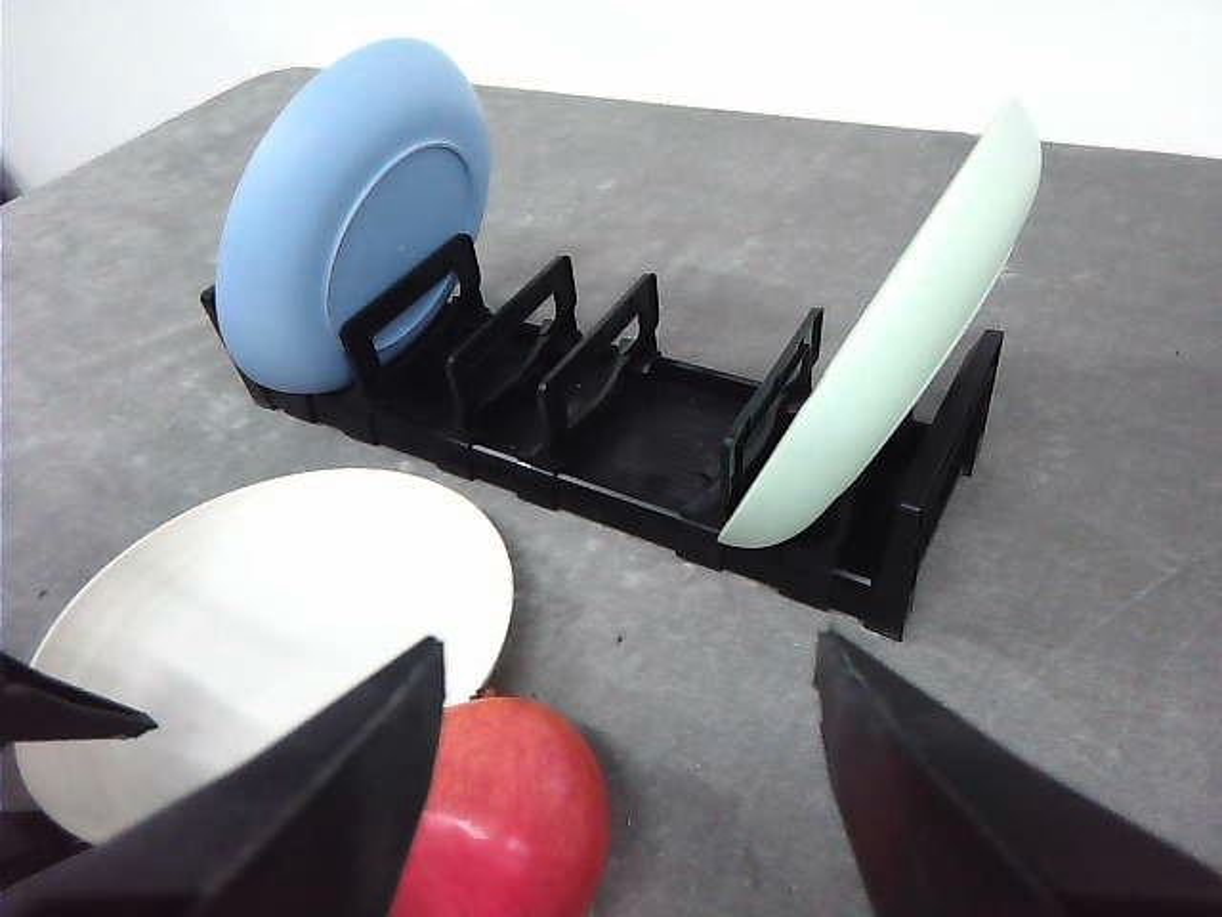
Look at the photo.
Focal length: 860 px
The length of the matt off-white plate at pixel (940, 281) is about 162 mm.
The z-distance from the camera to the white plate at pixel (287, 587) is 419 mm.
